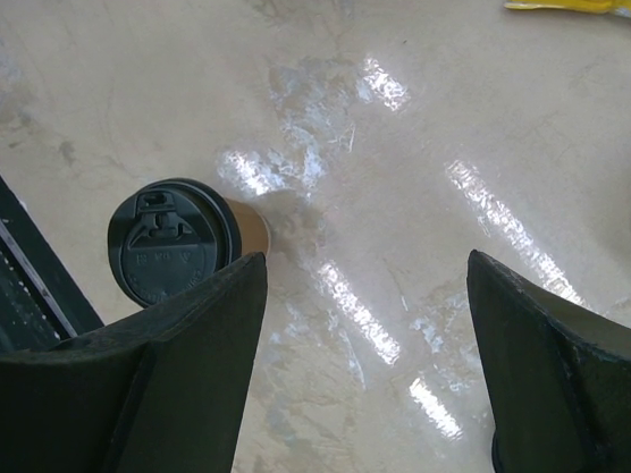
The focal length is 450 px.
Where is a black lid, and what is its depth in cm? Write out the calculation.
Pixel: (173, 234)
Opposite edges: (110, 266), (228, 207)
Size in the image = √((228 − 110)² + (266 − 207)²) = 132 px
Real size ≈ 8.6 cm
Distance from the camera = focal length × real size ÷ size in the image = 450 × 8.6 ÷ 132 = 29.3 cm
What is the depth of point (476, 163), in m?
0.341
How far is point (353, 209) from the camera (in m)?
0.358
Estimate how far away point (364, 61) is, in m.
0.359
